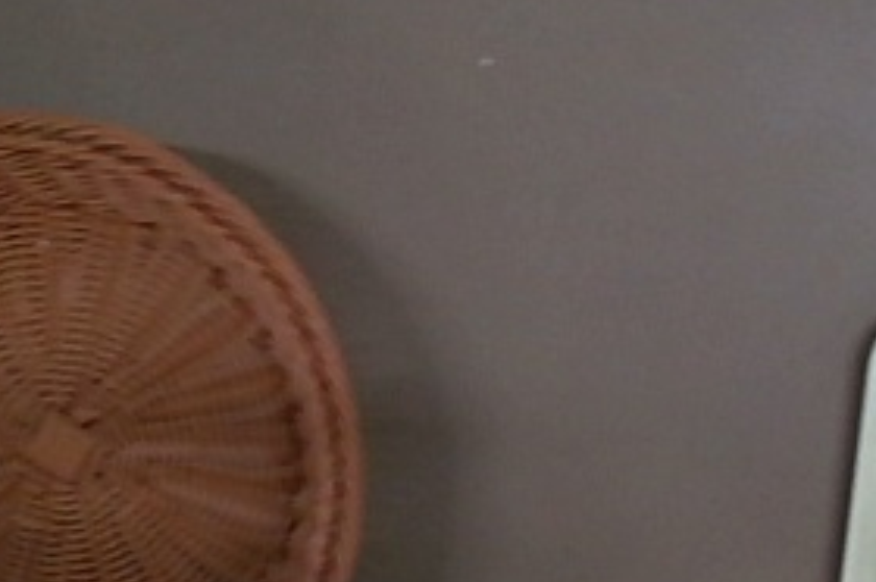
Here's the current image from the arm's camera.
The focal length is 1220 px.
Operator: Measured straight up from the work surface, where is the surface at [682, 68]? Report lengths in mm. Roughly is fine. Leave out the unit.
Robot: 0
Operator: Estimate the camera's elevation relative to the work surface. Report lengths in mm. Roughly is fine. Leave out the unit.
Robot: 534
